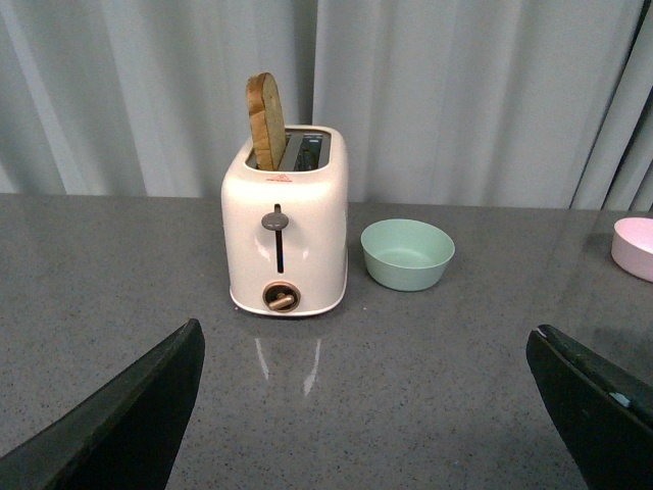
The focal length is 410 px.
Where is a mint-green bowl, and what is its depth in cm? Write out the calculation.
Position in the image: (409, 252)
Edges: (364, 255), (452, 255)
Apparent span = 452 - 364 = 88 px
Physical span ≈ 11.3 cm
Distance from the camera = focal length * physical span / apparent span = 410 * 11.3 / 88 = 52.6 cm
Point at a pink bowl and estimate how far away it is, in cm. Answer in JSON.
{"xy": [634, 232], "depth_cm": 61.4}
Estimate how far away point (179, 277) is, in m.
0.53
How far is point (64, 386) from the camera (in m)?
0.38
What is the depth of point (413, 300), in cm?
49.6
